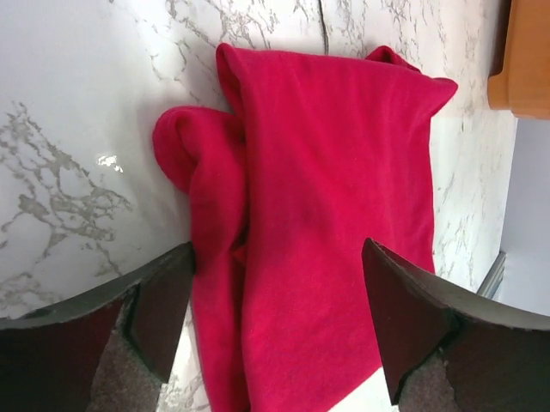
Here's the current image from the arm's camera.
What's the camera depth reading for point (112, 214)? Answer in a sentence.

The depth of point (112, 214) is 12.5 centimeters.

What is the distance between the camera and point (324, 400)? Answer in a sentence.

Relative to the camera, point (324, 400) sits at a depth of 19.1 centimeters.

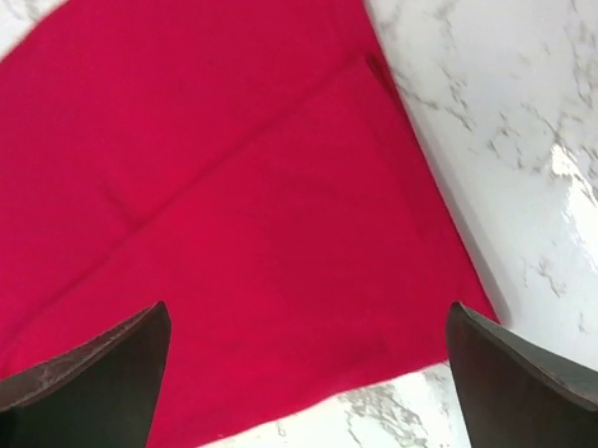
What's the camera depth reading for point (583, 187)? Answer in a sentence.

The depth of point (583, 187) is 22.4 centimeters.

What is the distance between the camera and point (100, 216)? Answer in a sentence.

Relative to the camera, point (100, 216) sits at a depth of 33.2 centimeters.

